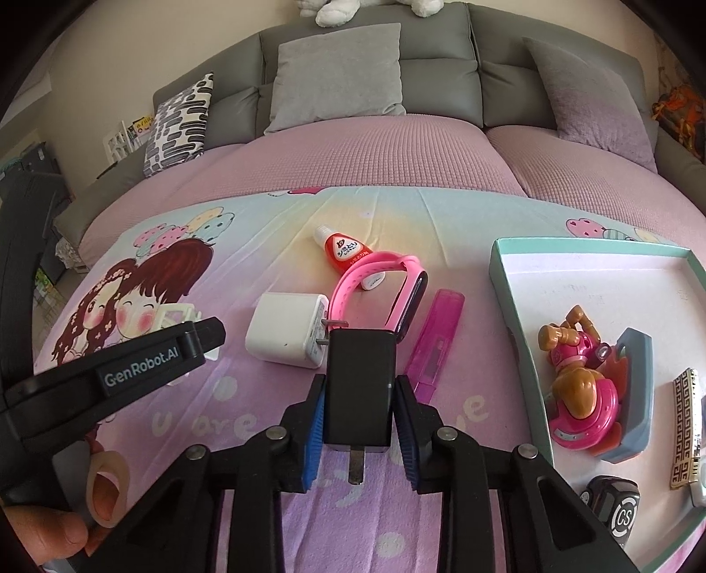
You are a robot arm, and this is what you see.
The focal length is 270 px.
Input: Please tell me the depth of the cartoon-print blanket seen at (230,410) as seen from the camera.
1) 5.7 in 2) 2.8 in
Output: 1) 5.7 in
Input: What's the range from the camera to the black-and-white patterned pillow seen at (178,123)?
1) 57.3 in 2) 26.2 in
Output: 2) 26.2 in
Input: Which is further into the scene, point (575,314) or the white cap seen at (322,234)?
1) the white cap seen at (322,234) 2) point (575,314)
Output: 1) the white cap seen at (322,234)
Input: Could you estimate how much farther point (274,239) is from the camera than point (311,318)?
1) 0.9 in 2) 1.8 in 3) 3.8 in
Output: 3) 3.8 in
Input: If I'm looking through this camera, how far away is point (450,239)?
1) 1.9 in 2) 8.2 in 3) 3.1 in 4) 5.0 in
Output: 2) 8.2 in
